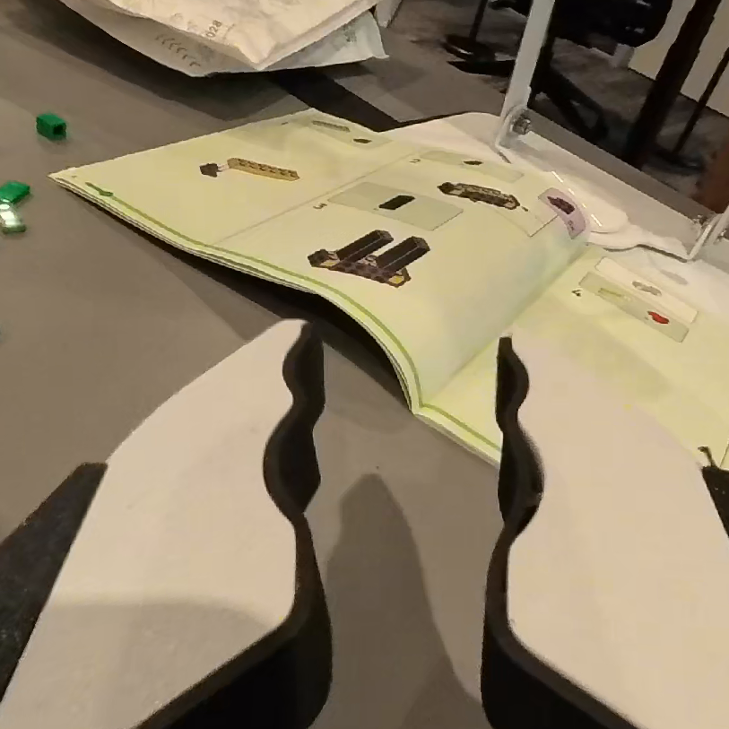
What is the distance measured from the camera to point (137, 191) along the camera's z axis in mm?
315

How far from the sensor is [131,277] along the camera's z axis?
0.900 feet

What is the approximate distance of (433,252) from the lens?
0.951ft

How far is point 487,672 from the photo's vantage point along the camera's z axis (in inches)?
2.91

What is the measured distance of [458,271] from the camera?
0.937 ft
